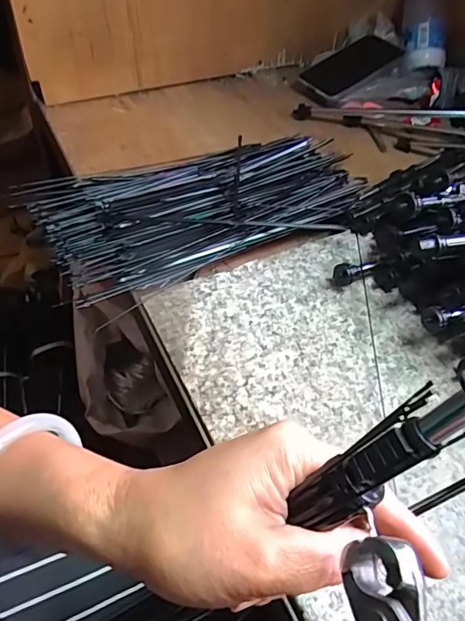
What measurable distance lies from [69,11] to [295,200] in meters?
0.337

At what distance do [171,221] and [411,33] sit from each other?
19.45 inches

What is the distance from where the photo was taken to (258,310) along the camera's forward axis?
1.333ft

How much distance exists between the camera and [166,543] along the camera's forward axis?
168 millimetres

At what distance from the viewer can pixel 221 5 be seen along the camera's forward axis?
2.072ft

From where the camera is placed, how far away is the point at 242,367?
371 millimetres

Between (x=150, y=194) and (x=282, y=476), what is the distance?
13.85 inches

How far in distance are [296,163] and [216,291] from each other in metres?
0.178

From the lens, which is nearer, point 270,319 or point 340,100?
point 270,319

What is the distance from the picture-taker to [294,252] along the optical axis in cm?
45.3

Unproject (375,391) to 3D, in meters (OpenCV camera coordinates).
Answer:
(0.109, 0.062, 0.367)

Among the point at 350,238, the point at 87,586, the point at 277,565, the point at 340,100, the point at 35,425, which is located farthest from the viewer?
the point at 340,100

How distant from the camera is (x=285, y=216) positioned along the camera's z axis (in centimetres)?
46.7

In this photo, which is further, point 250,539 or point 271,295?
point 271,295

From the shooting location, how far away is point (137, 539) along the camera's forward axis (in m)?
0.175

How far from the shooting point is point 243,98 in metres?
0.674

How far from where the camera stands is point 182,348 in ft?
1.239

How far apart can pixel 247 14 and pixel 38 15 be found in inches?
10.83

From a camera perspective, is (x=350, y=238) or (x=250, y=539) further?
(x=350, y=238)

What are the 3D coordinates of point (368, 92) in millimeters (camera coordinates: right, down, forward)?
(189, -302, 668)

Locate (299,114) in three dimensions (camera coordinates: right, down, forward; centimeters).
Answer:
(8.8, -25.9, 63.6)

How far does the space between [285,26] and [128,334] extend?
0.505 meters

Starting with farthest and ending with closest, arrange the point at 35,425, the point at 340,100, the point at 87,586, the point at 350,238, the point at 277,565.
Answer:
the point at 340,100 → the point at 350,238 → the point at 87,586 → the point at 35,425 → the point at 277,565
